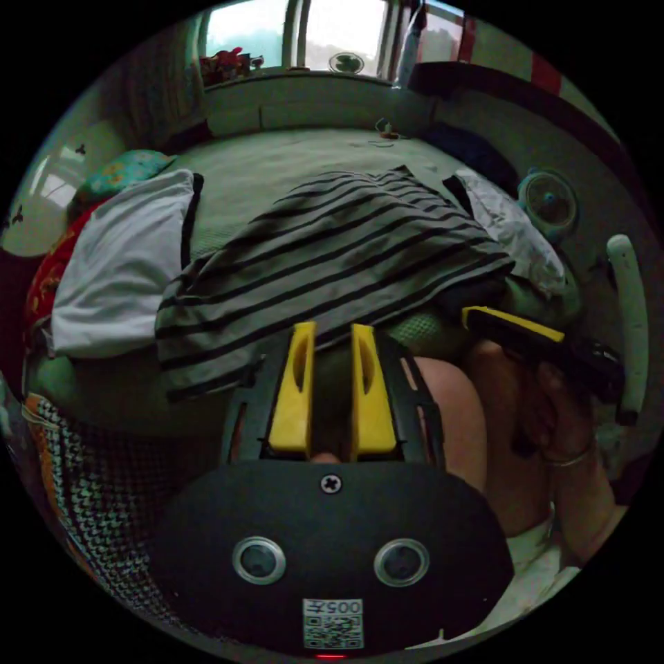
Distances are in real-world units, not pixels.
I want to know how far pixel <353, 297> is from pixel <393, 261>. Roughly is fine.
roughly 72 mm
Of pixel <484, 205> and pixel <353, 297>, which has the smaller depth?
pixel <353, 297>
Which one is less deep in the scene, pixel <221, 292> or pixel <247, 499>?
pixel <247, 499>
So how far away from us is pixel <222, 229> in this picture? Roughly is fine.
roughly 254 mm
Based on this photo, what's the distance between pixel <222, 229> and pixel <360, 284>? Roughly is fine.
roughly 242 mm
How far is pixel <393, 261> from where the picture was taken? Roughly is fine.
roughly 229 mm
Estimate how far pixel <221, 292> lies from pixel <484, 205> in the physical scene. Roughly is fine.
roughly 544 mm
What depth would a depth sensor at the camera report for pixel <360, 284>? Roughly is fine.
roughly 228 mm
